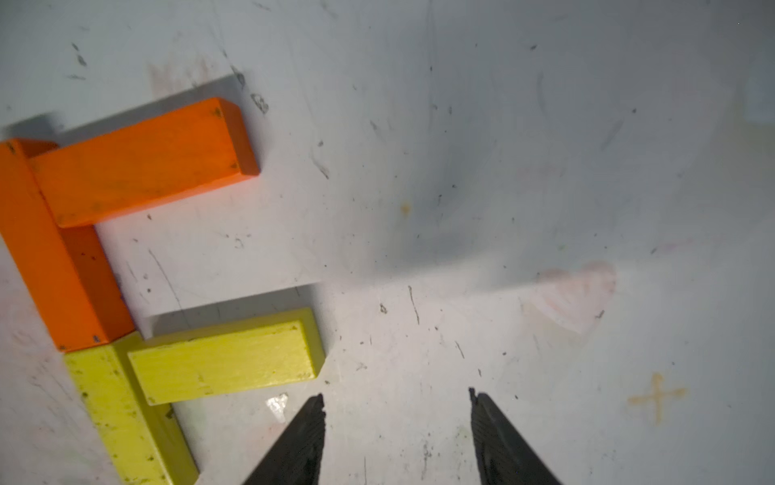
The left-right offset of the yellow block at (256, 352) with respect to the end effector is 64 mm to the left.
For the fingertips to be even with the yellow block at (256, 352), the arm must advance 31 mm.
